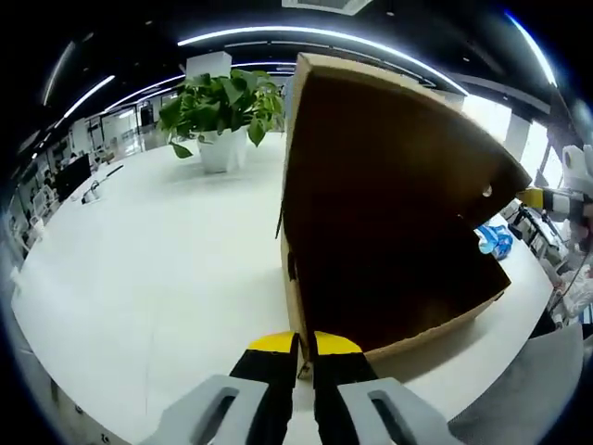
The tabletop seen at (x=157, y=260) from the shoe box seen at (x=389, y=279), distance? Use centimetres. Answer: It's about 34.6 centimeters.
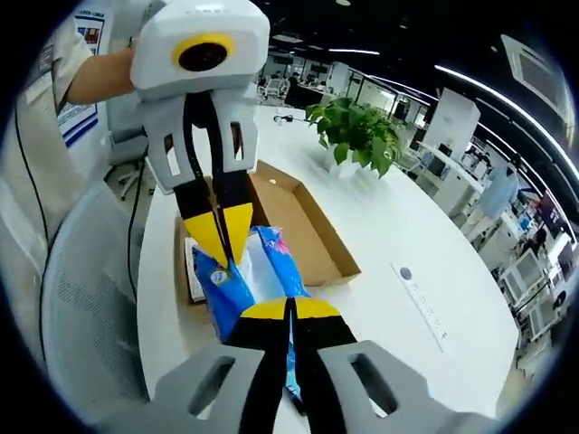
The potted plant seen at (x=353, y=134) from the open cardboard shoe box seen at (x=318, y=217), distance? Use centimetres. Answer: It's about 31.3 centimeters.
